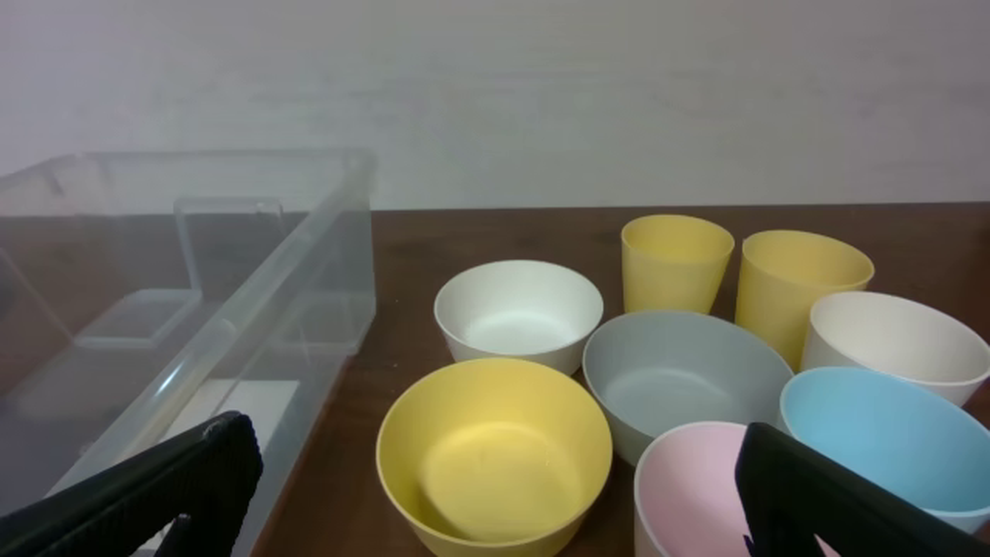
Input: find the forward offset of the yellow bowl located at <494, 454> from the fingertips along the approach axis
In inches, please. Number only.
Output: 6.1
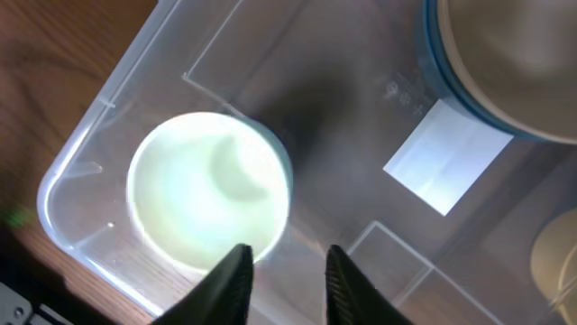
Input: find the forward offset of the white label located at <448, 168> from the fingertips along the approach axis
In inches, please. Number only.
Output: 6.3
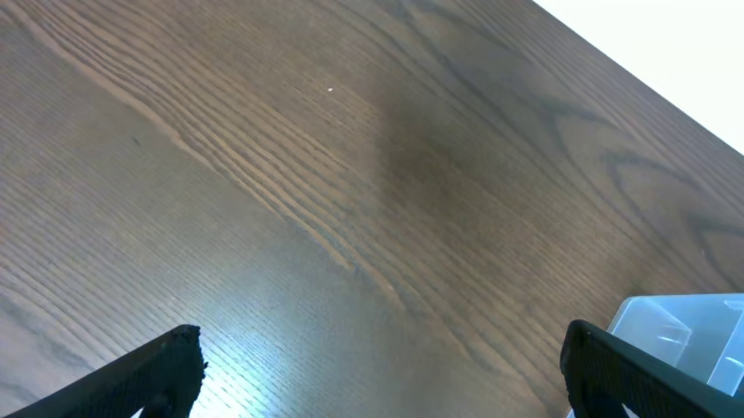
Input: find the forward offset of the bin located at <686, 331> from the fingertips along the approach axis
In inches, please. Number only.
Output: 7.4
